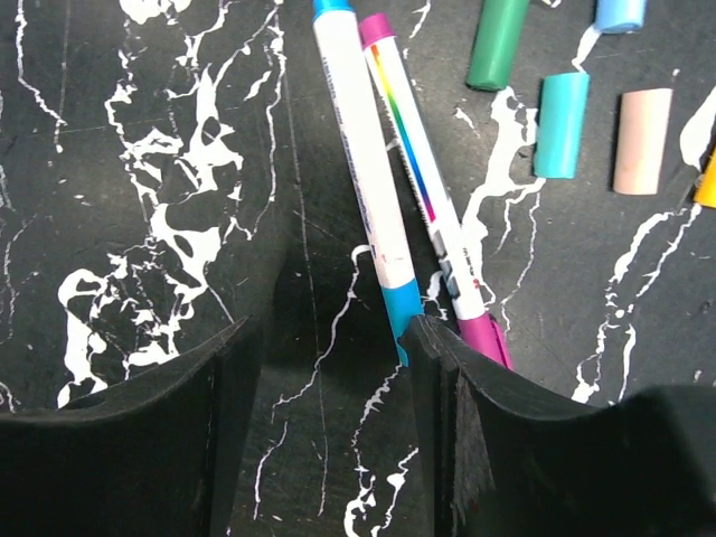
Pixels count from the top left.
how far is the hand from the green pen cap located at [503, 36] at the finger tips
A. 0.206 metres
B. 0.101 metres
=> B. 0.101 metres
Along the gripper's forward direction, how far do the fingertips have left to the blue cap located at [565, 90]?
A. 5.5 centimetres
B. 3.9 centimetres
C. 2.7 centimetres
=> B. 3.9 centimetres
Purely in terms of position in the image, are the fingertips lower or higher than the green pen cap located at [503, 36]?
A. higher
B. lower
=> B. lower
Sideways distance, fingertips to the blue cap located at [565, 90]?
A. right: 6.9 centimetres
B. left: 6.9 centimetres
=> A. right: 6.9 centimetres
